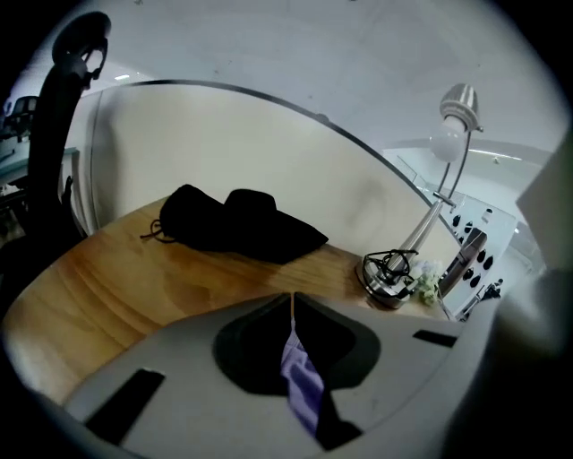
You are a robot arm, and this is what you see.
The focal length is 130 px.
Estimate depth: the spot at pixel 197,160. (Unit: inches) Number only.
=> 10.2
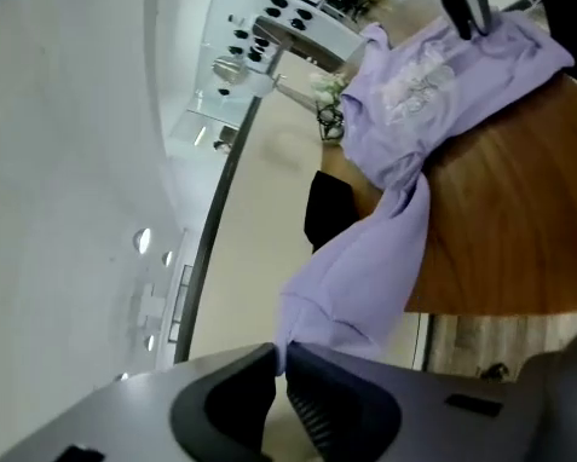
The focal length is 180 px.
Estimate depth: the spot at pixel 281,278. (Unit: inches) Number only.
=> 16.8
